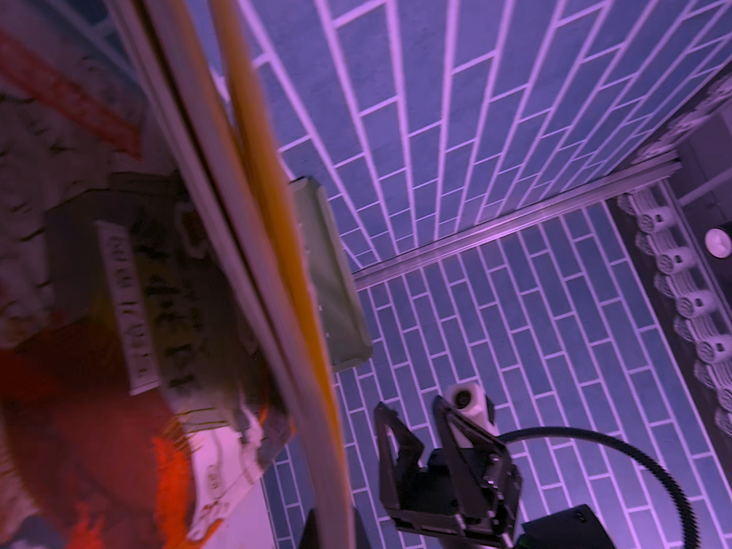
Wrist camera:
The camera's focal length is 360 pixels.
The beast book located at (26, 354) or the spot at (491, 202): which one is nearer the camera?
beast book located at (26, 354)

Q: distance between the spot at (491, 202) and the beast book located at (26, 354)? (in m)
0.685

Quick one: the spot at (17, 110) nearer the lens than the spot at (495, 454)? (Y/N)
Y

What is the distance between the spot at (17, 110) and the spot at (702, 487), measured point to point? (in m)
0.967

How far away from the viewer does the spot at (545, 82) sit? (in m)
0.391

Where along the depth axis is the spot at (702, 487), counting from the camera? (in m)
0.654

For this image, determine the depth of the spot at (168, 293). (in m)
0.141

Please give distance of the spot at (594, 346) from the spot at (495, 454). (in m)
0.573

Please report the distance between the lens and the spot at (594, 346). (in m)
0.725

